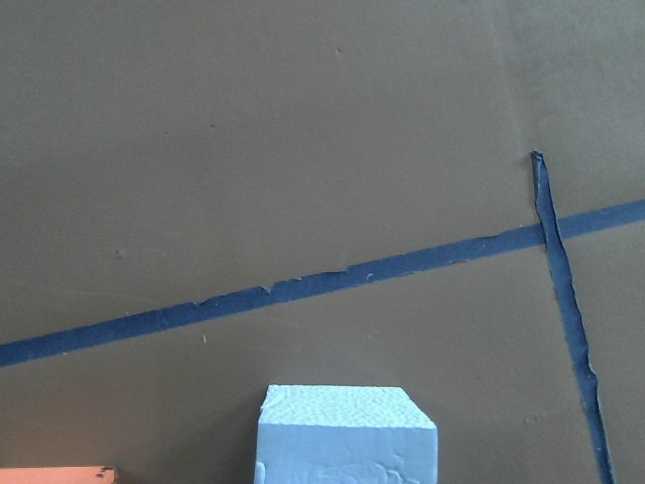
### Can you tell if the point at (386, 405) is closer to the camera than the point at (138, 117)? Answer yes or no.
yes

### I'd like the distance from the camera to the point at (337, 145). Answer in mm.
217

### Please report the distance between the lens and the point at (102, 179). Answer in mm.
211

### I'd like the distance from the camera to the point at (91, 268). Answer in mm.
209

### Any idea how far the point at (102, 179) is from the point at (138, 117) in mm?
33

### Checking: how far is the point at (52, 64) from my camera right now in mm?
212

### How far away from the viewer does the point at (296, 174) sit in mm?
215

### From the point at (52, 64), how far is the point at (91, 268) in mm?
95

